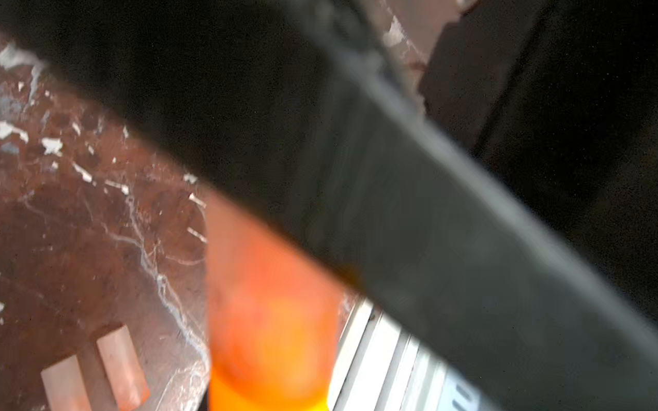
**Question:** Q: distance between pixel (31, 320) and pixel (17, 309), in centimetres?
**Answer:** 0.9 cm

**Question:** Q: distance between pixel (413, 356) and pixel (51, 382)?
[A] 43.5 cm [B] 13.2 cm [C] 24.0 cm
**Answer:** C

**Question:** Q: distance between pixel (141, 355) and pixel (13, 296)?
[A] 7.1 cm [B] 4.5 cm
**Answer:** A

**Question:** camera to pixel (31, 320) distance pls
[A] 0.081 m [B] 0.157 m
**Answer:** B

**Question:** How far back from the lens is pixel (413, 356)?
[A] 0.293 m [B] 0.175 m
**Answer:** A

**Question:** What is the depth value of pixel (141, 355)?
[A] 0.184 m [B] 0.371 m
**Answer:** A

